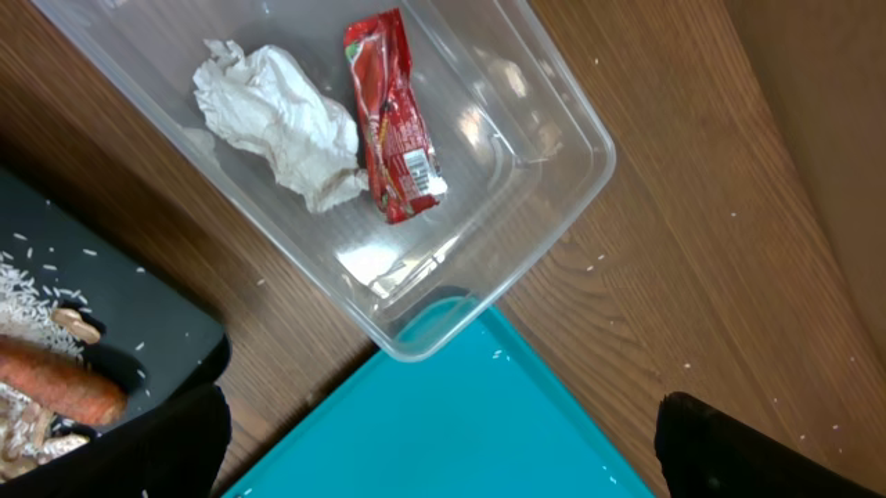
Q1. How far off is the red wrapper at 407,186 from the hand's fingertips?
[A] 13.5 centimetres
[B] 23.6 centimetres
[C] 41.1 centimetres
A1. [B] 23.6 centimetres

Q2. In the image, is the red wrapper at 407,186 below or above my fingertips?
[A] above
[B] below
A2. [A] above

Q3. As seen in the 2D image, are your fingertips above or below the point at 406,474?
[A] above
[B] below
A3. [A] above

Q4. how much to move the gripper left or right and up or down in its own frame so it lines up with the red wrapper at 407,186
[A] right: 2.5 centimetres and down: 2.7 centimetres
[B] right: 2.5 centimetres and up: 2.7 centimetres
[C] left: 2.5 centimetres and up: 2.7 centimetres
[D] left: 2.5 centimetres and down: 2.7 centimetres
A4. [D] left: 2.5 centimetres and down: 2.7 centimetres

